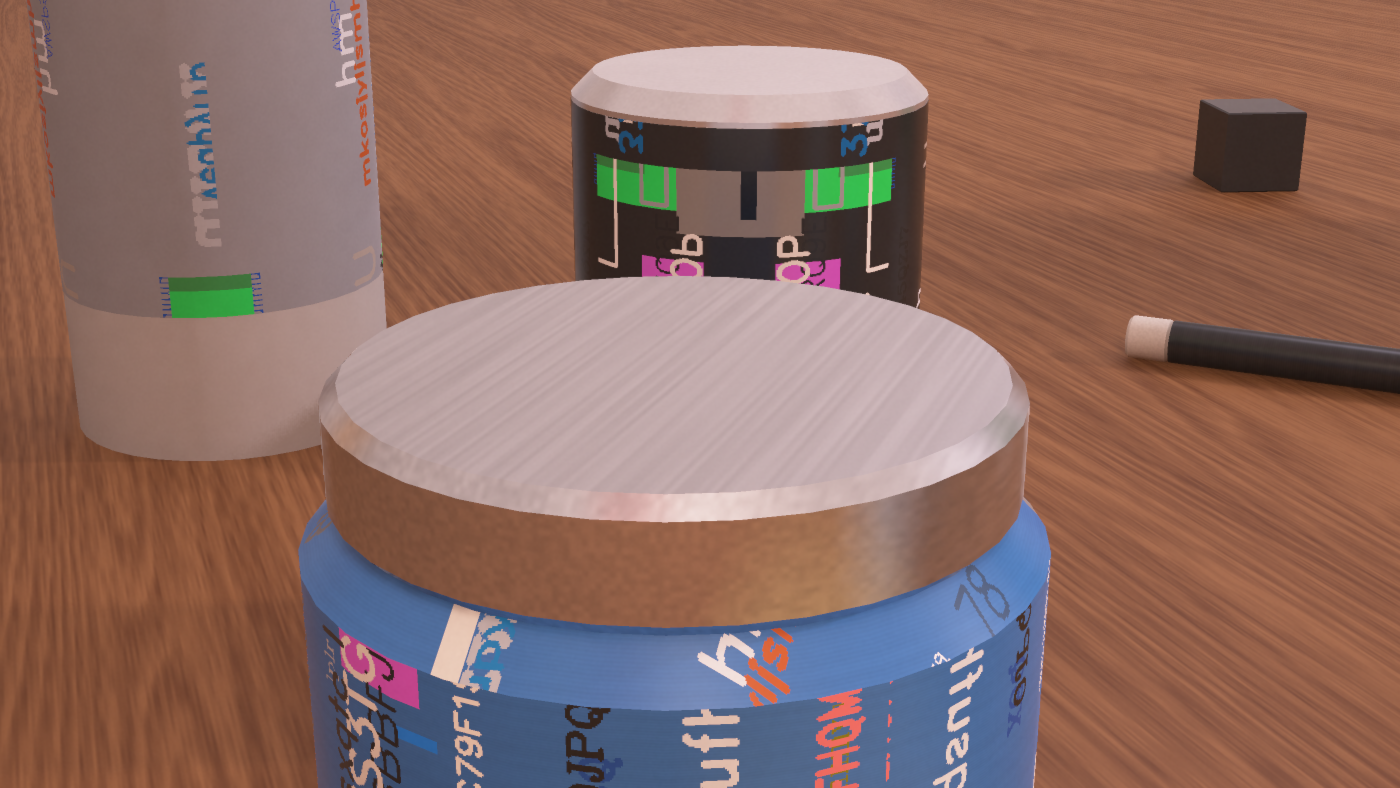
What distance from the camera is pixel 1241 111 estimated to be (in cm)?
76.3

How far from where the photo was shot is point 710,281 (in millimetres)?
234

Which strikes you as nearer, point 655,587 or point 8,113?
point 655,587

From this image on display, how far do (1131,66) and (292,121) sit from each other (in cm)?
77.7

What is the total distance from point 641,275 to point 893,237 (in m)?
0.045

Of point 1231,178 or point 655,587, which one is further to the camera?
point 1231,178

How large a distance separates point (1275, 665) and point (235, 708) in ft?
0.692

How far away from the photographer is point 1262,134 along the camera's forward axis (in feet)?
2.505

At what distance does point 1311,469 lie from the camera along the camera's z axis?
1.515ft

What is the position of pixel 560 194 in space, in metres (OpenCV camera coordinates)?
(-0.061, -0.088, 0.768)

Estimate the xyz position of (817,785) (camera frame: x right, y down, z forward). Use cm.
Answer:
(1.2, 3.9, 17.1)

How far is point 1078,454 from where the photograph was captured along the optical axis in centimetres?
47.2

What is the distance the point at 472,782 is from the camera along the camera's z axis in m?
0.174

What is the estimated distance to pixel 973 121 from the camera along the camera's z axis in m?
0.932

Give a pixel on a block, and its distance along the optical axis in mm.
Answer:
(1249, 145), 765 mm

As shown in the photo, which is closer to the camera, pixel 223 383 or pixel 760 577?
pixel 760 577

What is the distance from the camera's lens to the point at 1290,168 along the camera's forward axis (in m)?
0.770

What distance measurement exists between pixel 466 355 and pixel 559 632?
0.046 meters
